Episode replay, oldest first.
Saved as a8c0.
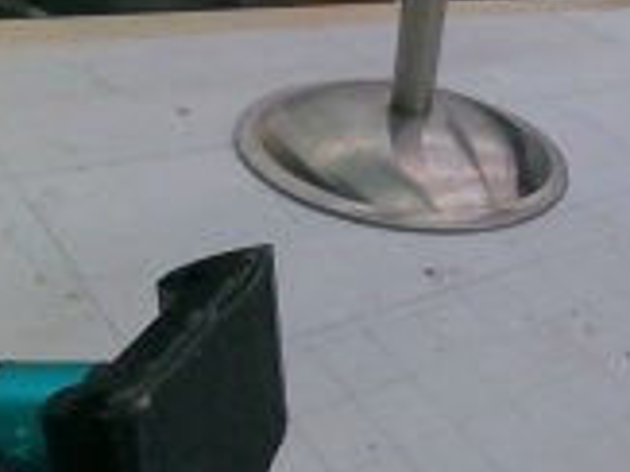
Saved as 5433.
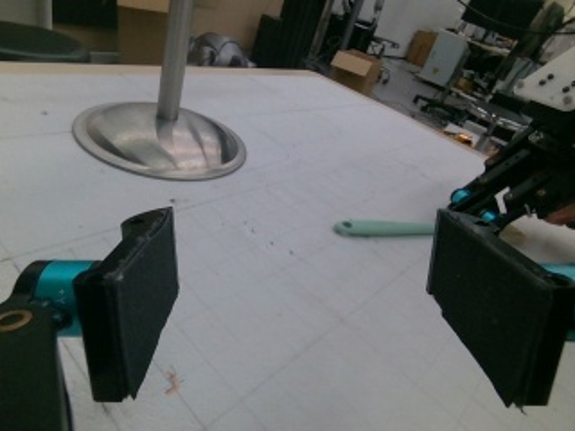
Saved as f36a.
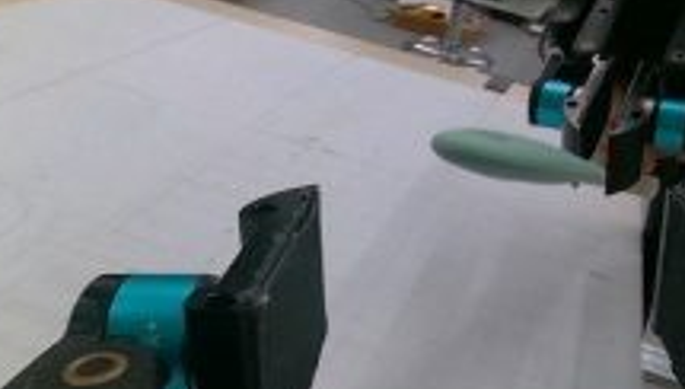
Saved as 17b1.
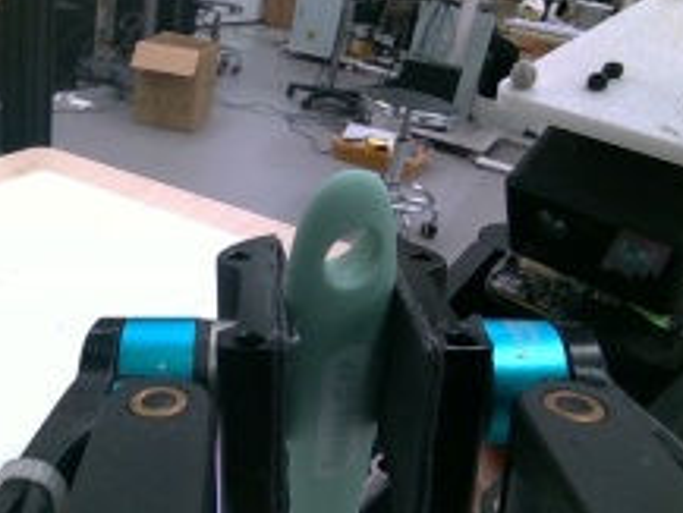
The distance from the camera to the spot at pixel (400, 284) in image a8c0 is 0.292 metres.
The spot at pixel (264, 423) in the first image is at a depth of 0.097 metres.
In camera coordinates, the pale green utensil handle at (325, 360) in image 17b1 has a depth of 0.095 metres.
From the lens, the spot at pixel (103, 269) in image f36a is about 0.302 metres away.
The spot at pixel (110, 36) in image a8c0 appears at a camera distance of 0.467 metres.
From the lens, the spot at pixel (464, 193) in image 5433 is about 0.361 metres away.
